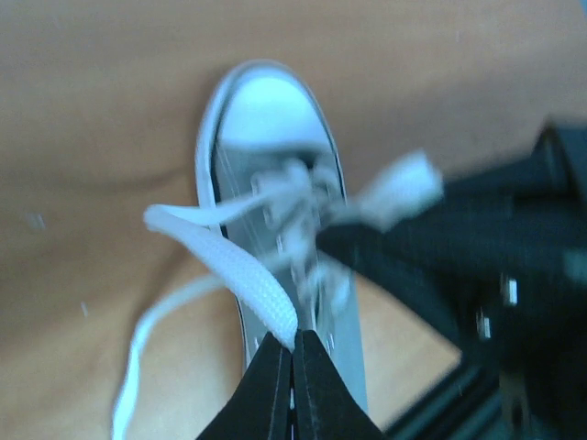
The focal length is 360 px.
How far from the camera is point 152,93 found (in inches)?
8.30

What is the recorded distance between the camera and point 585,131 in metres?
0.114

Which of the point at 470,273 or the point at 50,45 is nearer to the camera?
the point at 470,273

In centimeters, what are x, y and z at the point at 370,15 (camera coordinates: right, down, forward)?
(6.7, -17.2, 29.6)

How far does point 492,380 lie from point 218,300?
0.239 meters

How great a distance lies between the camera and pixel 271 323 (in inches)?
3.58

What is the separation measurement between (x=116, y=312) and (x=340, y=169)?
0.510 ft

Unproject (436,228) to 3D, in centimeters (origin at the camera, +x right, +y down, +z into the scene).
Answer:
(4.2, 0.2, 10.2)

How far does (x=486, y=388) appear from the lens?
28.5 cm

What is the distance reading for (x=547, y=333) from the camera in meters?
0.103

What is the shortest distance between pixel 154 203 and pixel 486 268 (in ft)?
0.552

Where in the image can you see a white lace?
[240,269]

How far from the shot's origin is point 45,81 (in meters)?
0.188

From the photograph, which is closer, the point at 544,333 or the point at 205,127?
the point at 544,333

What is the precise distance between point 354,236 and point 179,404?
0.460ft

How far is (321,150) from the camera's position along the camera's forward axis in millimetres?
209

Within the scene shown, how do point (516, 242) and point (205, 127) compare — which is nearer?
point (516, 242)

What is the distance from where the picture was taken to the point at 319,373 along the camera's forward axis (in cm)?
6.8
